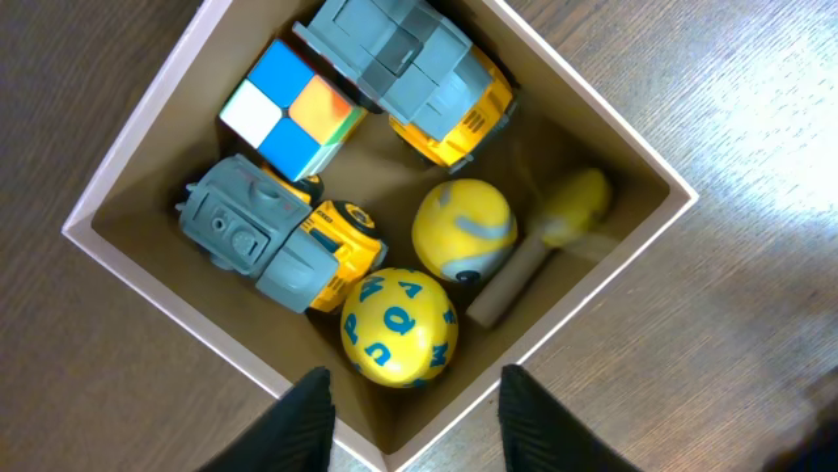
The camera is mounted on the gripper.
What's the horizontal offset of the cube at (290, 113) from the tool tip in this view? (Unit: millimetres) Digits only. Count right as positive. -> -65
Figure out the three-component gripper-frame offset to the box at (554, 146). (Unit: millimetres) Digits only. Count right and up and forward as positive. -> (+80, +9, +180)
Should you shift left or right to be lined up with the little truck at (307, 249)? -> left
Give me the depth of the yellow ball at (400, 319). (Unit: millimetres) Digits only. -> 210
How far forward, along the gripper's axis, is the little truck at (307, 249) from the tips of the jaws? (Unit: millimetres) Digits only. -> 116
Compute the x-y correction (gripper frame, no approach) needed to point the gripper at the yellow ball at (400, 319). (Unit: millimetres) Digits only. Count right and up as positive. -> (-10, -56)
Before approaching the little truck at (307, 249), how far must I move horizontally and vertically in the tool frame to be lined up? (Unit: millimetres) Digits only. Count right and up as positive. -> (-56, -26)
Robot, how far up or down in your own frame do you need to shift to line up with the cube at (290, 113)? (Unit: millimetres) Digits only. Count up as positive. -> +34
